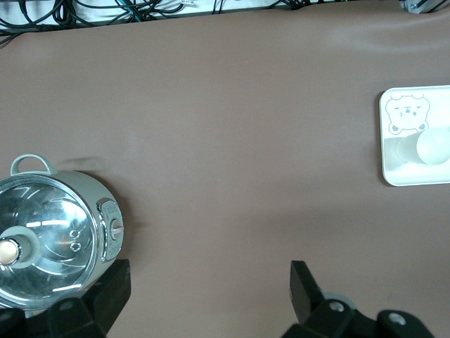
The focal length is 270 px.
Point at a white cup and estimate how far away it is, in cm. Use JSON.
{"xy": [427, 147], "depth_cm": 53.3}
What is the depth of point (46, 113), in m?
0.607
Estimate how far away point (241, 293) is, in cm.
61.7
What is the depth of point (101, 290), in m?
0.118
